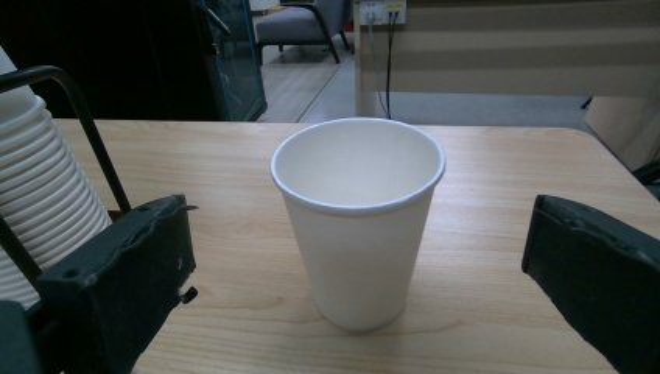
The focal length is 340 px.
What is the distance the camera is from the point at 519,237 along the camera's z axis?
22.4 centimetres

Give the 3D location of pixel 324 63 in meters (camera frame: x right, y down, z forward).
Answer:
(-0.043, -1.175, 3.218)

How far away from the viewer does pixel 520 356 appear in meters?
0.16

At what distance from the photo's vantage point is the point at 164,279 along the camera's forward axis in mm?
72

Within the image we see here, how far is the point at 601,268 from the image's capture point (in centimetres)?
6.6

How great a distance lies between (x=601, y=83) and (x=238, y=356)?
162.9 centimetres

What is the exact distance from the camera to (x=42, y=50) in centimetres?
116.2

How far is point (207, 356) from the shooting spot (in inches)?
6.69

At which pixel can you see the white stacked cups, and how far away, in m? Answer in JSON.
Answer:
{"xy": [36, 194], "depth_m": 0.165}

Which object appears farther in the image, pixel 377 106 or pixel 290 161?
pixel 377 106

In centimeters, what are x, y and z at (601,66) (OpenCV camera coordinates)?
(101.6, -44.9, 125.2)

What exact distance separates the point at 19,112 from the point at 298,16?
3.17 meters

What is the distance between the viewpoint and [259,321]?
0.18 m

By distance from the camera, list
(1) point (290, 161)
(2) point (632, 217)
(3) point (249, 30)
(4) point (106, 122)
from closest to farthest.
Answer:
(1) point (290, 161) → (2) point (632, 217) → (4) point (106, 122) → (3) point (249, 30)

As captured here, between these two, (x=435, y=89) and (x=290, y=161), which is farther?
(x=435, y=89)

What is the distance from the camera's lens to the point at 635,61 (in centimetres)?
122.7

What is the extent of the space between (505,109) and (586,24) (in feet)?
2.89

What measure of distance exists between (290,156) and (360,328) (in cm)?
9.4
